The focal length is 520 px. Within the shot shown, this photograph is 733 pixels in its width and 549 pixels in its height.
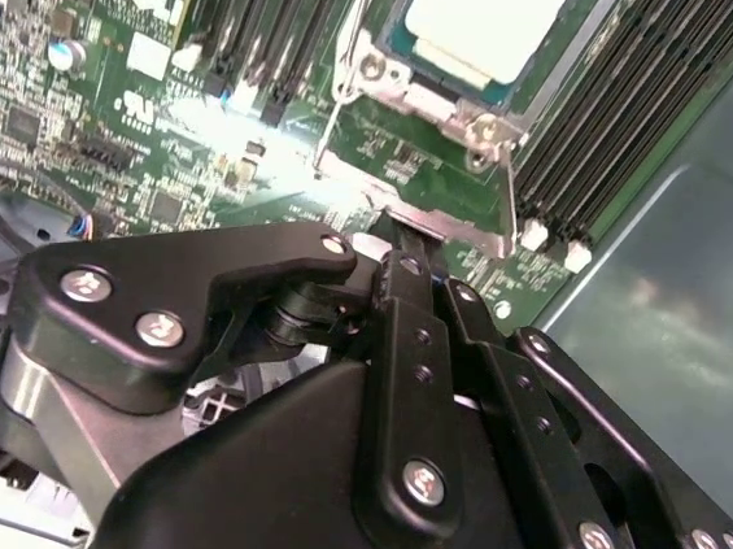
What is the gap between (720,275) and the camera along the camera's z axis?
15.4 centimetres

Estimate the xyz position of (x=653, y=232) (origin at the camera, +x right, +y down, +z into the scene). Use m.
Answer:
(0.106, -0.015, 0.188)

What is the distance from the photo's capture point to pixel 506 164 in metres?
0.195

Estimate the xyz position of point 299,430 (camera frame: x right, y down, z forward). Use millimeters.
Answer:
(-9, 21, 70)

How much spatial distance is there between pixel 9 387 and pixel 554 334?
19.8cm

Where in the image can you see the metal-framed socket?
(457, 109)

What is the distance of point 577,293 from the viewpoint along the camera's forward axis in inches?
8.49

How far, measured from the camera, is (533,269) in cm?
21.9

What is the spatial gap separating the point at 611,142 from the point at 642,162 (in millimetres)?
16

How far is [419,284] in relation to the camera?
4.86 inches

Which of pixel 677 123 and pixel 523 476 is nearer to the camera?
pixel 523 476

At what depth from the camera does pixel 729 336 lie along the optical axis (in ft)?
0.470

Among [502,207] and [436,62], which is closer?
[436,62]

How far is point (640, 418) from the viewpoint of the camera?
0.161m

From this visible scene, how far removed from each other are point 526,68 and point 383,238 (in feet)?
0.266

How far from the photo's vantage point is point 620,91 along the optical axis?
0.590 feet

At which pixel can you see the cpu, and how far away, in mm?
(489,9), 162 mm

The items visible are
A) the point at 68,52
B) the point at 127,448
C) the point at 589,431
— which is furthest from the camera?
the point at 68,52

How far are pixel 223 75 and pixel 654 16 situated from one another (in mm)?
145
